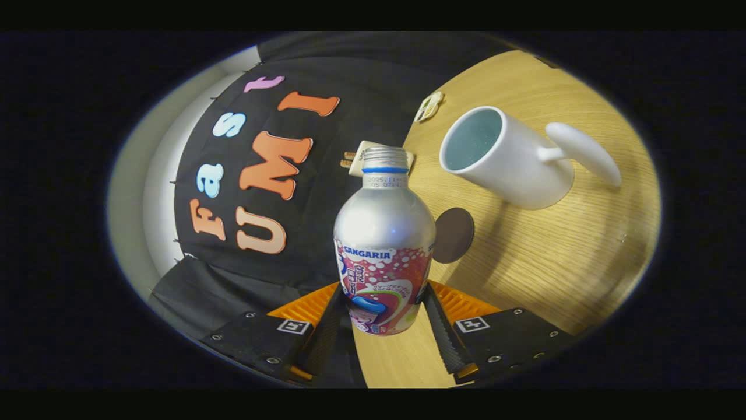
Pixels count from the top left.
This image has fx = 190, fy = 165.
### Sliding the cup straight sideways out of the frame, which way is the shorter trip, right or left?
right

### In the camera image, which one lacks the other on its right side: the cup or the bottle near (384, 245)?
the cup

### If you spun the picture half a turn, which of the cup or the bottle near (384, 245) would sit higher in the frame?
the bottle

